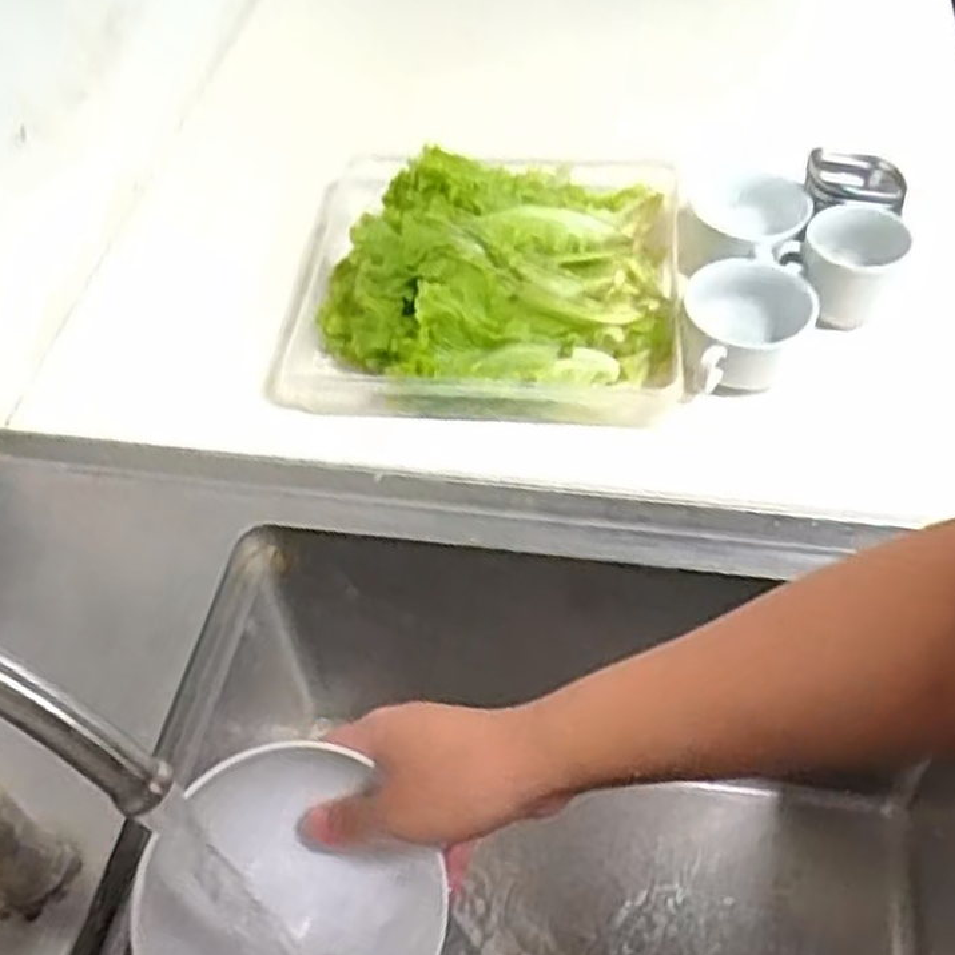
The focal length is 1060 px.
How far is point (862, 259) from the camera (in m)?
0.821
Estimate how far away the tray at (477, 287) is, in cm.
86.5
